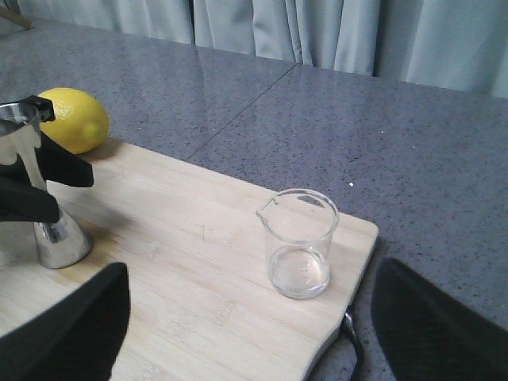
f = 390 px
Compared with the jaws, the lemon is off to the left.
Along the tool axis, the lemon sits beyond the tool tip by 27 cm.
